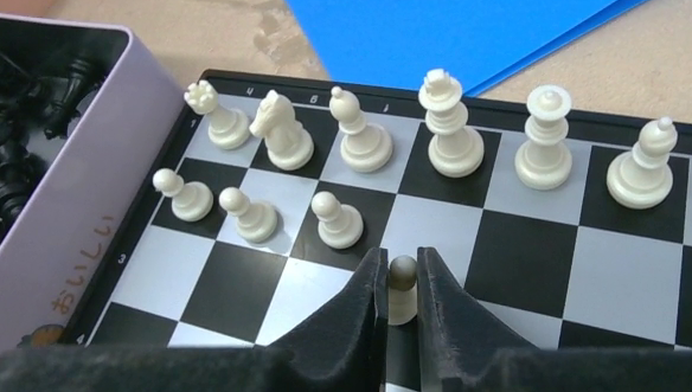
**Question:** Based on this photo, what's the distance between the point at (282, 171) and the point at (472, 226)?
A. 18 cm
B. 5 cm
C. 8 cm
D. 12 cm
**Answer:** C.

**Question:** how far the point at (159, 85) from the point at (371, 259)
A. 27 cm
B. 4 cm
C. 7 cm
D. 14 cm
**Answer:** D.

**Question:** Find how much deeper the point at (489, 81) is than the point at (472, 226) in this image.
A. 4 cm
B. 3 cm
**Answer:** A.

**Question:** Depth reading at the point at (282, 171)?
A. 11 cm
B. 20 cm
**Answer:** B.

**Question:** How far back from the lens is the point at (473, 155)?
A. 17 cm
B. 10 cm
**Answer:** A.

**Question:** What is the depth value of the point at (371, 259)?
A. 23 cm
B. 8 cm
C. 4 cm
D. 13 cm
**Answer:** D.

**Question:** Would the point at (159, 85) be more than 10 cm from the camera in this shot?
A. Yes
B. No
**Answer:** A.

